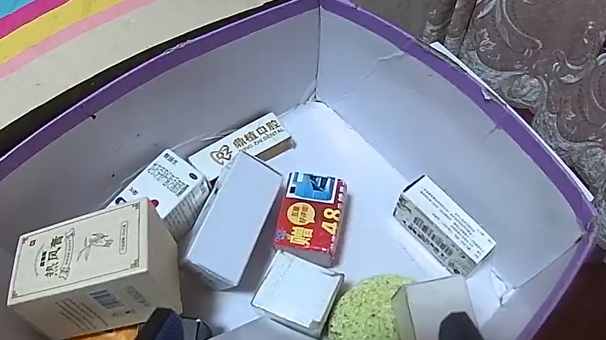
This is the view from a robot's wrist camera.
closer one? the cream carton at (x=90, y=269) / the green sponge ball at (x=374, y=335) the cream carton
Width of the red carton at (x=312, y=220) greater than 90 mm? no
How far is the purple-rimmed white box at (x=528, y=322) from where the picture was taken? 171 mm
